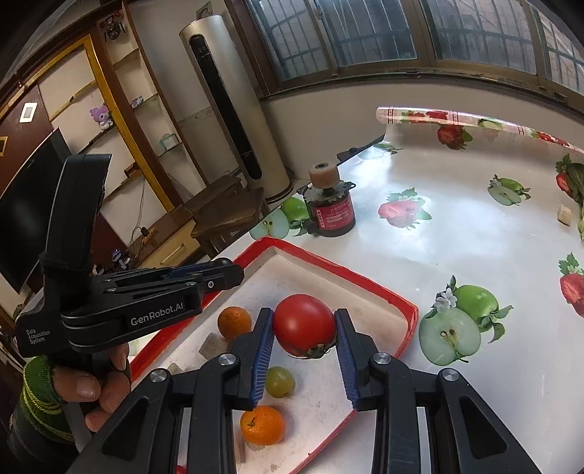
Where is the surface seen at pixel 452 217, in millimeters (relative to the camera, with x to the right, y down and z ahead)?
(204, -29, 248)

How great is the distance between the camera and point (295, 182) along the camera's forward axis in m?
2.200

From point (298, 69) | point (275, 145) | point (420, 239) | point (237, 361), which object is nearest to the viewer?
point (237, 361)

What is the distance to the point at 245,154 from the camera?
1.779 meters

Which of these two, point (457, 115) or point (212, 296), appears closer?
point (212, 296)

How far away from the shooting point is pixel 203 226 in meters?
1.109

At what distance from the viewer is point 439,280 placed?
19.5 cm

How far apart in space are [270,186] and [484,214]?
1869 millimetres

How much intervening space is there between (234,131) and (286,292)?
1.716m

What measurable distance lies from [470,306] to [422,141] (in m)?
0.367

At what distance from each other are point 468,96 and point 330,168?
1.080 meters

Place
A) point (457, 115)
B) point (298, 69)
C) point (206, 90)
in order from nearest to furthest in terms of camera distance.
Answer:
1. point (457, 115)
2. point (206, 90)
3. point (298, 69)

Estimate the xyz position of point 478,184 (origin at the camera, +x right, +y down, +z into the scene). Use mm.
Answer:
(292, -90, 276)

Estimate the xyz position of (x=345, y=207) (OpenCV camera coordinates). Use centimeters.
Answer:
(6.4, -3.6, 27.5)

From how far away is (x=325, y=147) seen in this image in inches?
66.93

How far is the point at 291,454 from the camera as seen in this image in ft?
0.396

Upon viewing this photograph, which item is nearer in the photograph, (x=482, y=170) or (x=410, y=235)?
(x=410, y=235)

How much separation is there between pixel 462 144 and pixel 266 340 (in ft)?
1.573

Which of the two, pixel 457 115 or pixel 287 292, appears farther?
pixel 457 115

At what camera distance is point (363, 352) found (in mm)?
77

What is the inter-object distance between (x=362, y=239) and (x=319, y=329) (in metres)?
0.194

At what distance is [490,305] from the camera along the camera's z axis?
0.497ft

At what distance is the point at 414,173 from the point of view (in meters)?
0.347
